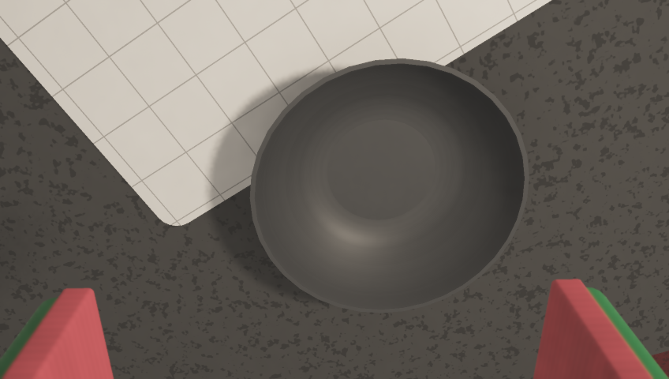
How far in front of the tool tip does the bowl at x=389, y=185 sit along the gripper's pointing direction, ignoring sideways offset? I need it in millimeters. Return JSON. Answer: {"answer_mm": 286}
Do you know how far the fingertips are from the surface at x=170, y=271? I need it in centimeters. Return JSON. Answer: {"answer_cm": 35.5}
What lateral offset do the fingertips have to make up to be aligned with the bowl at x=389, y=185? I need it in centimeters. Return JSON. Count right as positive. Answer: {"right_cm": 4.9}
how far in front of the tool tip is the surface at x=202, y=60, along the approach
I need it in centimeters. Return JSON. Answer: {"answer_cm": 28.7}
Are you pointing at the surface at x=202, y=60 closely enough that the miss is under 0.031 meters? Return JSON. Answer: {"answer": false}
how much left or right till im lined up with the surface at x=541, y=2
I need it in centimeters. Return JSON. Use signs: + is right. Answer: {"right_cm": 14.4}
